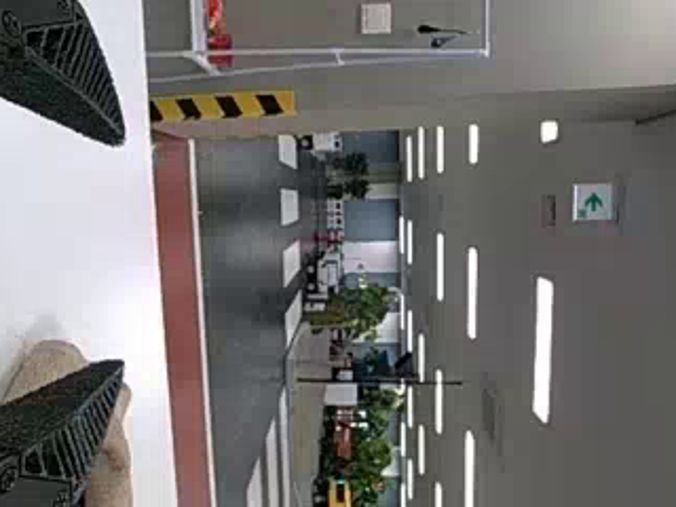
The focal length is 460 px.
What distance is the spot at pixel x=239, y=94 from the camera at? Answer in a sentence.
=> The spot at pixel x=239, y=94 sits about 2.01 m away.
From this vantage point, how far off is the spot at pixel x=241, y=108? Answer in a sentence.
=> The camera is 2.04 m from the spot at pixel x=241, y=108.
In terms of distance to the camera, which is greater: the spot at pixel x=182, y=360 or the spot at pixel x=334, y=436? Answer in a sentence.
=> It would be the spot at pixel x=334, y=436.
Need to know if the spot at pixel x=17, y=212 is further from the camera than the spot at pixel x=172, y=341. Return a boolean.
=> False
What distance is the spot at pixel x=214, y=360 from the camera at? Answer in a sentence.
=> It's about 3.42 m away.
